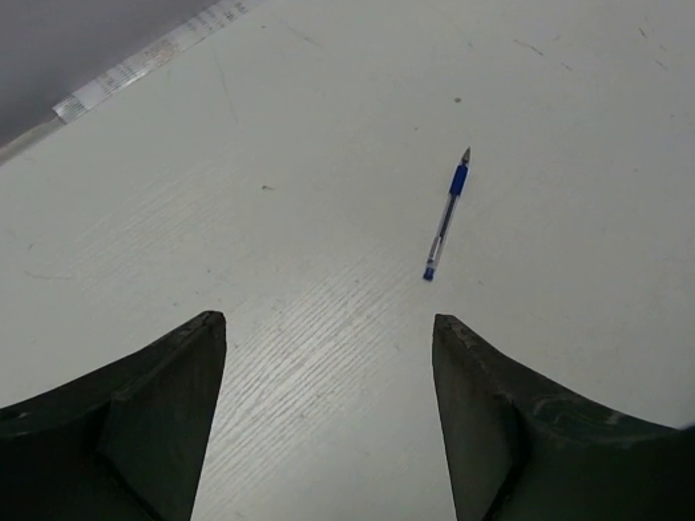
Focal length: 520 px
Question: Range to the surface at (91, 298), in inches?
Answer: 16.1 inches

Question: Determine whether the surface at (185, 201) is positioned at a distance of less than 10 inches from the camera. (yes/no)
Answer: no

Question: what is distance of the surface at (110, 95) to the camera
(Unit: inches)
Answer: 19.5 inches

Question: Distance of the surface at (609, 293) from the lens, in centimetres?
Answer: 44.2 centimetres

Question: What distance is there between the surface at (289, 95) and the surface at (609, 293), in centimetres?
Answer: 33.8 centimetres

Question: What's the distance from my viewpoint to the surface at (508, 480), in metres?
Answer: 0.078 metres

